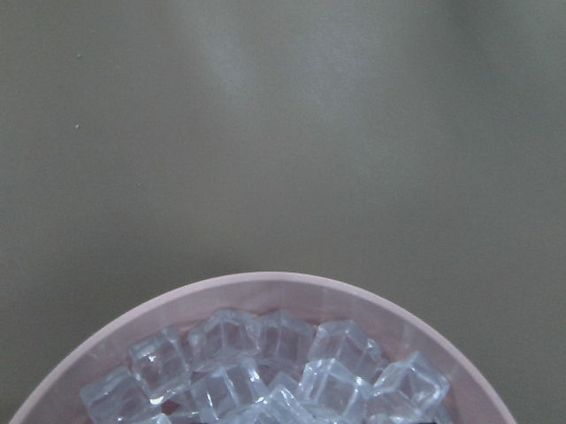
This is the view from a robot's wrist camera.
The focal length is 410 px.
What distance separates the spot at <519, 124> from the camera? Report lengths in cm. roughly 31.1 cm
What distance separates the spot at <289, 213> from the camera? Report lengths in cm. roughly 27.1 cm
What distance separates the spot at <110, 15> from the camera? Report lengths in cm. roughly 30.3 cm
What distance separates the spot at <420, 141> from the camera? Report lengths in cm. roughly 29.7 cm
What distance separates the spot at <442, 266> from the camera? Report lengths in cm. roughly 27.0 cm
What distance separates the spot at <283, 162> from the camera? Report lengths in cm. roughly 28.1 cm
